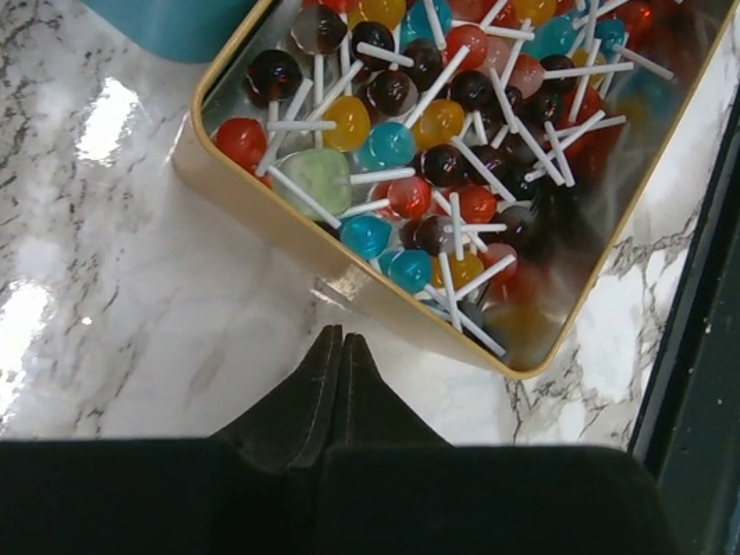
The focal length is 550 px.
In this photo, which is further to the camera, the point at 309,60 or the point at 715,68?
the point at 715,68

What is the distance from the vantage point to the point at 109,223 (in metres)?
0.149

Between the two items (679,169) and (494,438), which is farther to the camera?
(679,169)

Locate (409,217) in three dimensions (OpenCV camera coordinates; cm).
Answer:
(1.3, -1.9, 17.5)

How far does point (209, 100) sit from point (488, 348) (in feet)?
0.362

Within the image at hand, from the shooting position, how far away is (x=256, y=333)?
0.549 ft

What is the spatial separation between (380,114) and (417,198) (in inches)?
1.12

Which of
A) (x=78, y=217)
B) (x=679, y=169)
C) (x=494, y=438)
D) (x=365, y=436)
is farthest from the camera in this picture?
(x=679, y=169)

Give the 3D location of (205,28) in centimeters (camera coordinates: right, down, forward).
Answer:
(-4.0, -6.1, 13.2)

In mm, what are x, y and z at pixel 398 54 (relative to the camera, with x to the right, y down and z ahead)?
(9, -67, 164)

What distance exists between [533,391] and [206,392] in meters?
0.124

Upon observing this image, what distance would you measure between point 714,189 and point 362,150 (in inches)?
7.30

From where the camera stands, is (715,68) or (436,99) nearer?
(436,99)

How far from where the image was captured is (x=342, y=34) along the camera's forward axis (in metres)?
0.156

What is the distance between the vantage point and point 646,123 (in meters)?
0.178

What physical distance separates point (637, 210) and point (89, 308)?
0.699 feet

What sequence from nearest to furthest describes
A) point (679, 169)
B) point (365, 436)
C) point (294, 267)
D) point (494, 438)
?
1. point (365, 436)
2. point (294, 267)
3. point (494, 438)
4. point (679, 169)

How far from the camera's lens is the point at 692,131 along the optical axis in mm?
245

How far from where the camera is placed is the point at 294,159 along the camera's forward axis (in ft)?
0.513

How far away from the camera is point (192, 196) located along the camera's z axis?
15.8 centimetres

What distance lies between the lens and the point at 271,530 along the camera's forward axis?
51 millimetres

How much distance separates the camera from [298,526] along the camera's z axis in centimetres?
5.3

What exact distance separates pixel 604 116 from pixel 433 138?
0.228 feet
